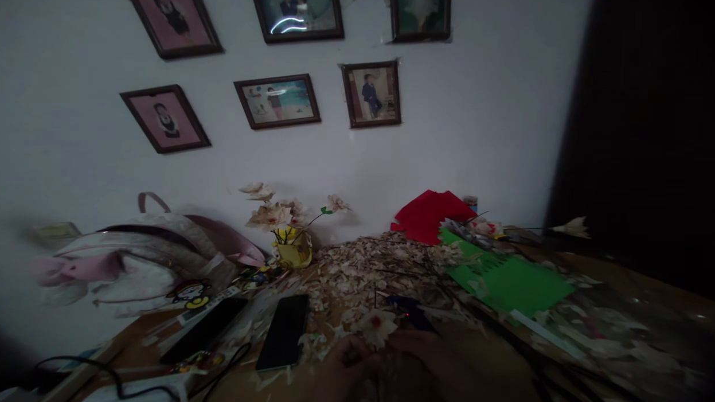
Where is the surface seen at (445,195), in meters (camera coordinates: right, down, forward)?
(0.315, -0.028, 0.648)

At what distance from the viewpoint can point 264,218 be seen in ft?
1.159

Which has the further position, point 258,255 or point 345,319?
point 258,255

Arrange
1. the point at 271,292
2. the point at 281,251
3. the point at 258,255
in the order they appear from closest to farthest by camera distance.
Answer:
the point at 271,292, the point at 281,251, the point at 258,255

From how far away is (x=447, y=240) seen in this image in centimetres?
60.0

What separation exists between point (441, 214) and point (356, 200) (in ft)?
1.058

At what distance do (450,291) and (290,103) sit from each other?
29.79 inches

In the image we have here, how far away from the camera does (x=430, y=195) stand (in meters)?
0.646

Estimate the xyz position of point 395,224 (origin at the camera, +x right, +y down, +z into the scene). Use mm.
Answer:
(132, 109, 632)

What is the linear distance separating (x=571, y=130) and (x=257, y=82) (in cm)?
98.5

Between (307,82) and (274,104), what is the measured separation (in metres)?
0.119

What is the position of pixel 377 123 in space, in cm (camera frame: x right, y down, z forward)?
(6.1, -31.3, 53.2)

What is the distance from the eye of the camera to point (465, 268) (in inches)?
18.61

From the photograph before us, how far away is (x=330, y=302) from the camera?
0.427 meters

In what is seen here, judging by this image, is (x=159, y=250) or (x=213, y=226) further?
(x=213, y=226)

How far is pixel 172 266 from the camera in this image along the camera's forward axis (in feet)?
1.293

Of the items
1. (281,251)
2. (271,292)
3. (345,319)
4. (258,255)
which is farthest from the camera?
(258,255)

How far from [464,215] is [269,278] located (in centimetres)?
69.7

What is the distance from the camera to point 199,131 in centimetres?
49.7

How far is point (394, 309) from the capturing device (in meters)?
0.360

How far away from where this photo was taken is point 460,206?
651 mm

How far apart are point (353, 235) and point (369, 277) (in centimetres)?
22.4

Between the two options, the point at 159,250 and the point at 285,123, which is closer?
the point at 159,250
